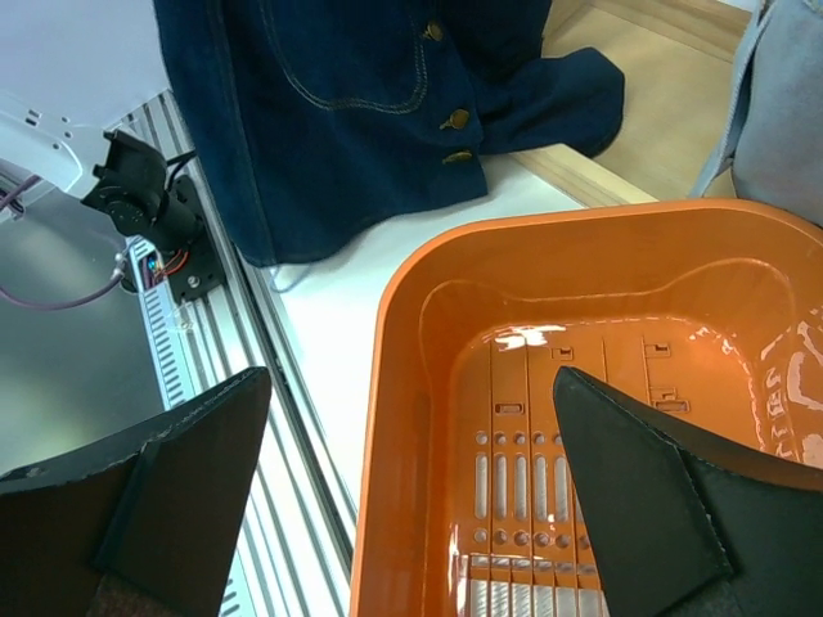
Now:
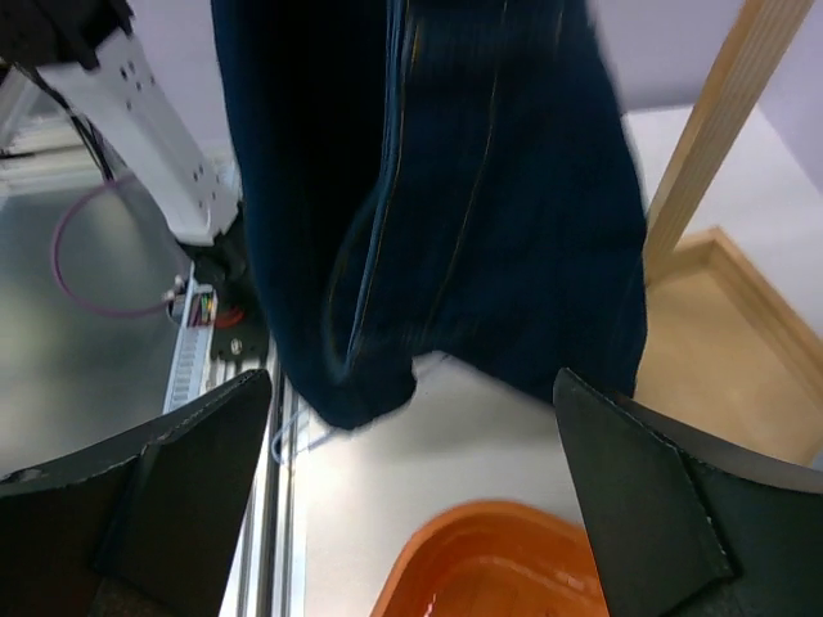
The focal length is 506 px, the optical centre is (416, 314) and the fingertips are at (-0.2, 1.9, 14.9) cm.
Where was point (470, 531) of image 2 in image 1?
[444, 285]
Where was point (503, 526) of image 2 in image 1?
[474, 268]
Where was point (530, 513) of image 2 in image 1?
[490, 223]
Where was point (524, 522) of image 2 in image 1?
[488, 237]
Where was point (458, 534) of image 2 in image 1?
[433, 293]
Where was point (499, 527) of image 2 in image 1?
[471, 273]
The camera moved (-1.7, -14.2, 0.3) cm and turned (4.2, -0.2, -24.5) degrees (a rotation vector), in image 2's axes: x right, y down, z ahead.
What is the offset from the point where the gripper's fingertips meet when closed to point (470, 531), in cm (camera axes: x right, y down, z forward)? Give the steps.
Same point in image 1: (444, 285)
Lens distortion: small
With the camera's turn undone = (444, 285) rotated by (-4.2, 0.2, 24.5) degrees = (447, 336)
Shift in y = 336 - 531 = -195 px
Pixels from centre = 336 - 314 = 22 px
Depth = (focal length * move down - pixels from centre * move ahead) / shift = (506 * (-14.2) - 22 * 0.3) / (-195) = (-7185.2 - 6.6) / (-195) = -7191.8 / (-195) = 36.9 cm
Right of the camera: about 3.9 cm
Down from the camera: about 16.0 cm
Offset = (right, down, depth) - fingertips = (3.9, 16.0, 36.9) - (-0.2, 1.9, 14.9) = (4.1, 14.1, 22.0) cm
Between the fingers? no
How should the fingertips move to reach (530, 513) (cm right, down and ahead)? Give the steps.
Same point in image 1: (490, 223)
Lens distortion: small
With the camera's turn undone = (490, 223) rotated by (-4.2, 0.2, 24.5) degrees = (514, 299)
Shift in y = 299 - 513 = -214 px
Pixels from centre = 299 - 314 = -15 px
Depth = (focal length * move down - pixels from centre * move ahead) / shift = (506 * (-14.2) - (-15) * 0.3) / (-214) = (-7185.2 - (-4.5)) / (-214) = -7180.7 / (-214) = 33.6 cm
Right of the camera: about 7.6 cm
Down from the camera: about 13.4 cm
Offset = (right, down, depth) - fingertips = (7.6, 13.4, 33.6) - (-0.2, 1.9, 14.9) = (7.8, 11.5, 18.7) cm
Between the fingers? no
